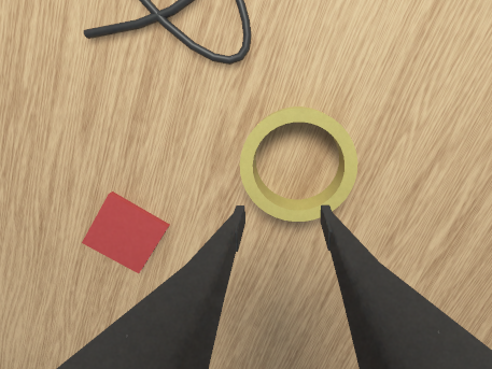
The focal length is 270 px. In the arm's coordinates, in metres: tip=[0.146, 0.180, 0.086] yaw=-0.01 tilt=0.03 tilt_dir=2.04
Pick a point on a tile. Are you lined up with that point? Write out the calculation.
Tile: pixel (125, 232)
Going straight down, the gripper lands at: (284, 164)
Offset right in the picture ≈ -0.151 m
Offset up in the picture ≈ -0.067 m
Picture right, in the arm's axes = (cos(yaw), sin(yaw)) = (cos(-0.01), sin(-0.01)) = (1.000, -0.010)
Picture up, in the arm's axes = (-sin(yaw), cos(yaw)) = (0.010, 1.000)
Move = offset right · picture right + offset up · picture up = -0.151 · (1.000, -0.010) + (-0.067) · (0.010, 1.000) = (-0.152, -0.065) m
Goal = tip + move = (0.146, 0.180) + (-0.152, -0.065) = (-0.006, 0.115) m
Distance to move = √((-0.152)² + (-0.065)²) = 0.165 m
Lined up (within 0.02 m)? 0.165 ≥ 0.02, so no
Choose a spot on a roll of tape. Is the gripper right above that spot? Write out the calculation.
Roll of tape: pixel (310, 203)
Going straight down, the gripper lands at: (284, 164)
Offset right in the picture ≈ 0.024 m
Offset up in the picture ≈ -0.032 m
Picture right, in the arm's axes = (cos(yaw), sin(yaw)) = (cos(-0.01), sin(-0.01)) = (1.000, -0.010)
Picture up, in the arm's axes = (-sin(yaw), cos(yaw)) = (0.010, 1.000)
Move = offset right · picture right + offset up · picture up = 0.024 · (1.000, -0.010) + (-0.032) · (0.010, 1.000) = (0.024, -0.032) m
Goal = tip + move = (0.146, 0.180) + (0.024, -0.032) = (0.170, 0.148) m
Distance to move = √(0.024² + (-0.032)²) = 0.040 m
Lined up (within 0.02 m)? 0.040 ≥ 0.02, so no
